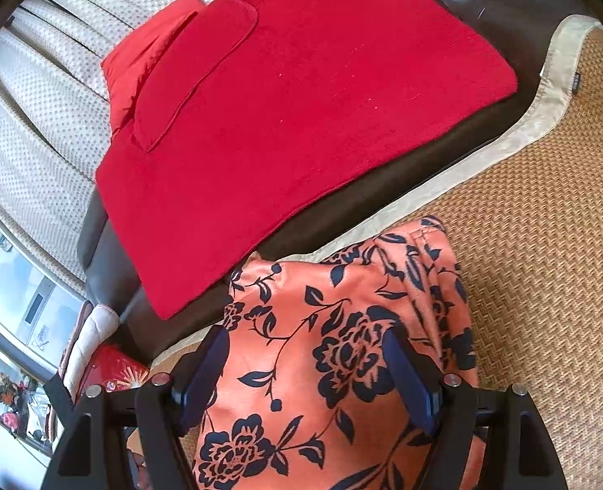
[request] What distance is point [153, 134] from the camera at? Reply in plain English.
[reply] The depth of point [153, 134] is 42.6cm.
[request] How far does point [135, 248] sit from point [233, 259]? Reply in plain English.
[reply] The 3D distance between point [233, 259] and point [135, 248] comes to 29.4cm.
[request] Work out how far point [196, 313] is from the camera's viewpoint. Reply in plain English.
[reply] In this image, the depth of point [196, 313] is roughly 50.1cm.
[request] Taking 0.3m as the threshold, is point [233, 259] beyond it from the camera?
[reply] yes
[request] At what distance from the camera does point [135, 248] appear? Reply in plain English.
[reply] The z-distance from the camera to point [135, 248] is 51.7cm.
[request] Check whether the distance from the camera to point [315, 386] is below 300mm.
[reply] yes
